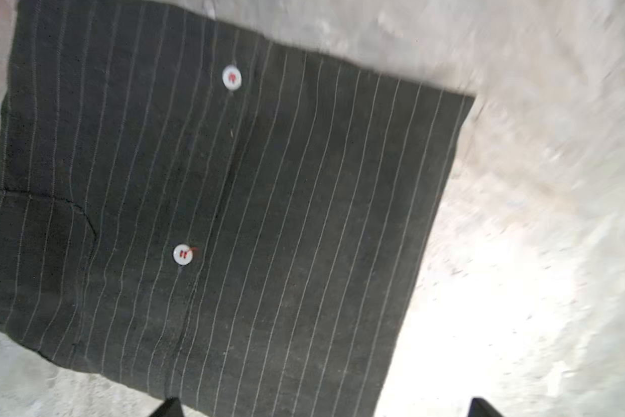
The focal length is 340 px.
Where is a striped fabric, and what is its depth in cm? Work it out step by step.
Position in the image: (288, 174)
Edges: (139, 389), (252, 31)
Apparent size = sqrt((252 - 139)^2 + (389 - 31)^2) = 375 px
Real size ≈ 23.4 cm
Distance from the camera = focal length * real size / apparent size = 340 * 23.4 / 375 = 21.2 cm
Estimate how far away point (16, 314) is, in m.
0.233
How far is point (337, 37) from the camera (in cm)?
22.3
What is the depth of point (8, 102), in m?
0.201
